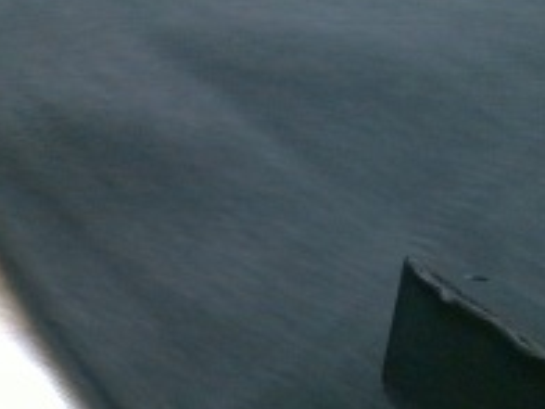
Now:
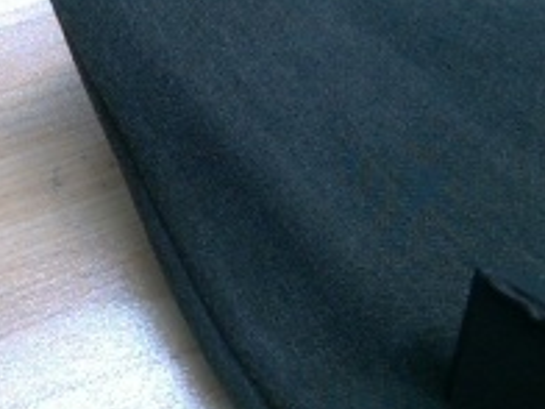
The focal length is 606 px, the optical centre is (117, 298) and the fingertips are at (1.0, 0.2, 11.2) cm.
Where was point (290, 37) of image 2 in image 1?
[94, 64]
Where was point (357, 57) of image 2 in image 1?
[155, 76]
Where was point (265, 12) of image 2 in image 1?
[70, 46]
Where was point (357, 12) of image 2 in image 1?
[154, 42]
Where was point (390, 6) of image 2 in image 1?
[182, 36]
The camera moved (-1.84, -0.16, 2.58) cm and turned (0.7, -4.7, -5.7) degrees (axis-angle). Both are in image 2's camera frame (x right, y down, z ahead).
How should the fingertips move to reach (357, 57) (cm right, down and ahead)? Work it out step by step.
Same point in image 1: (155, 76)
Lens distortion: small
Without the rotation = (155, 76) rotated by (-0.7, 4.7, 5.7) degrees = (227, 90)
Shift in x = 227 - 357 = -130 px
Pixels from centre = 227 - 117 = 110 px
Depth = (focal length * move right - pixels from centre * move ahead) / shift = (606 * (-1.84) - 110 * 2.58) / (-130) = (-1115.04 - 283.8) / (-130) = -1398.84 / (-130) = 10.8 cm
Right of the camera = (x - centre x) * depth / focal length = (357 - 117) * 10.8 / 606 = 4.3 cm
Down from the camera = (y - centre y) * depth / focal length = (57 - 298) * 10.8 / 606 = -4.3 cm
From the fingertips = (right, down, depth) - fingertips = (4.3, -4.3, 10.8) - (1.0, 0.2, 11.2) = (3.3, -4.5, -0.4) cm
Between the fingers? no
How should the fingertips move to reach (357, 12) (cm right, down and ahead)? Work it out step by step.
Same point in image 1: (154, 42)
Lens distortion: small
Without the rotation = (154, 42) rotated by (-0.7, 4.7, 5.7) degrees = (229, 56)
Shift in x = 229 - 357 = -128 px
Pixels from centre = 229 - 117 = 112 px
Depth = (focal length * move right - pixels from centre * move ahead) / shift = (606 * (-1.84) - 112 * 2.58) / (-128) = (-1115.04 - 288.96) / (-128) = -1404 / (-128) = 11.0 cm
Right of the camera = (x - centre x) * depth / focal length = (357 - 117) * 11.0 / 606 = 4.4 cm
Down from the camera = (y - centre y) * depth / focal length = (12 - 298) * 11.0 / 606 = -5.2 cm
From the fingertips = (right, down, depth) - fingertips = (4.4, -5.2, 11.0) - (1.0, 0.2, 11.2) = (3.4, -5.4, -0.2) cm
Between the fingers? no
